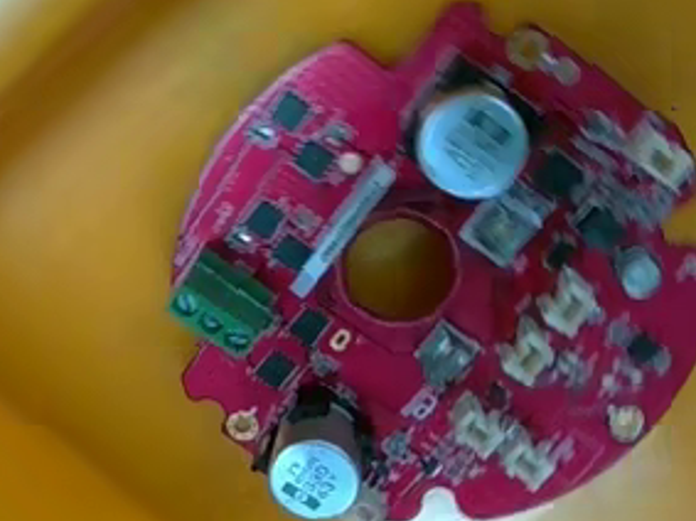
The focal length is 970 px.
Q: how far away is the circuit board from the camera in this shot
I need it in cm. No need to be exact.
A: 17 cm
Q: Is the width of the circuit board above 4 cm? (Y/N)
A: Y
